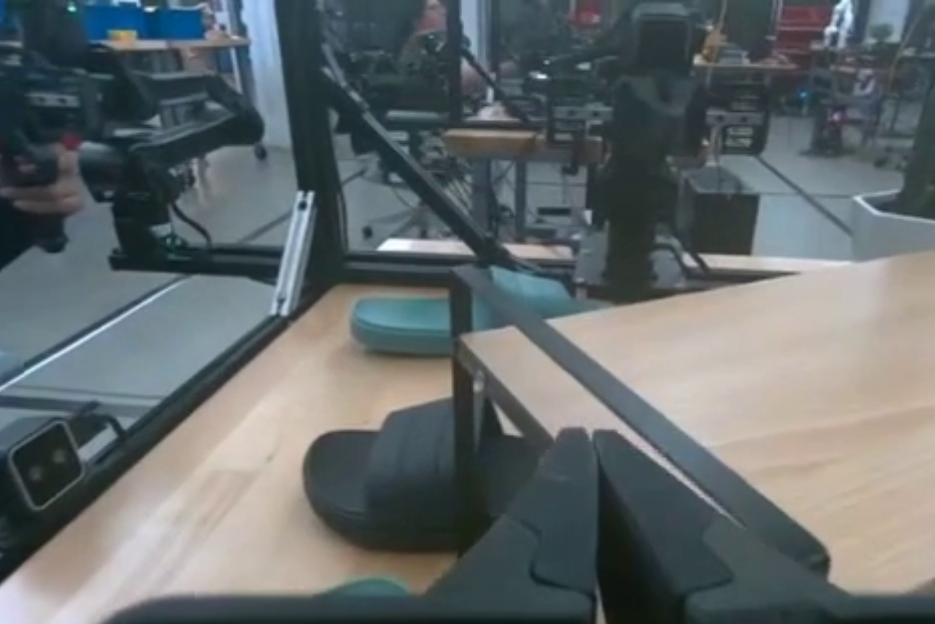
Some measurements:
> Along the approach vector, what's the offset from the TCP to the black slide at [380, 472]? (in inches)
9.2
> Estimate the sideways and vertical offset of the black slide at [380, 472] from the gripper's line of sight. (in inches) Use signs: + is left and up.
(4.0, -5.5)
